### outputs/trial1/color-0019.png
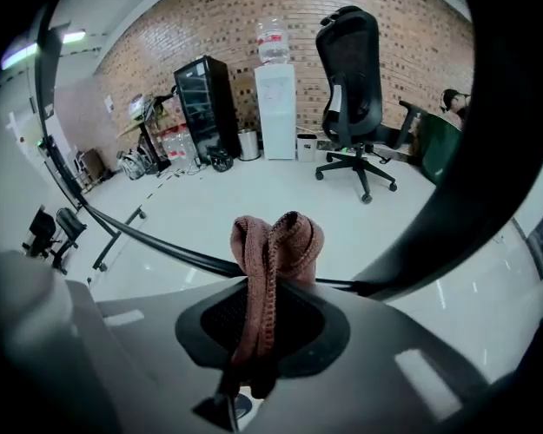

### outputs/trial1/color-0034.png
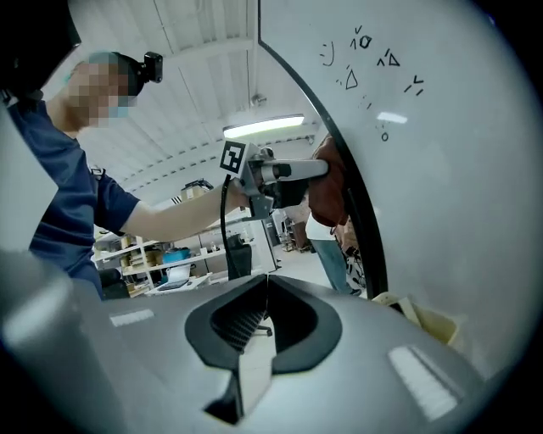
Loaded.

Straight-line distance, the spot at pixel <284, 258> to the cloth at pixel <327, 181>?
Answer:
4122mm
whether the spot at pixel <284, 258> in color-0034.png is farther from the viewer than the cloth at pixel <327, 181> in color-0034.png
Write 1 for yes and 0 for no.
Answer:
1
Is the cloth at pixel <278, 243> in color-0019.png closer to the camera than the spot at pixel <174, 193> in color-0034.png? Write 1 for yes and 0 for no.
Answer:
1
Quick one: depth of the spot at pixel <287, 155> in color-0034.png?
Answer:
2589mm
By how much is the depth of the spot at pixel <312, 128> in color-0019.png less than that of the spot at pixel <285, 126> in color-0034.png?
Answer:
432mm
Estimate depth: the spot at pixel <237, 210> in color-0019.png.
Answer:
727mm
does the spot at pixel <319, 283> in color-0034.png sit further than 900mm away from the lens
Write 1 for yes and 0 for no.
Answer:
1
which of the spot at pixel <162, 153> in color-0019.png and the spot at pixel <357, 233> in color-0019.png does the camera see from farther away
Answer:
the spot at pixel <162, 153> in color-0019.png
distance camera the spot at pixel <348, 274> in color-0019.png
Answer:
436mm
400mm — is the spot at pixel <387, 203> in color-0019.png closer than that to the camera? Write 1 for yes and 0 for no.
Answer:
0
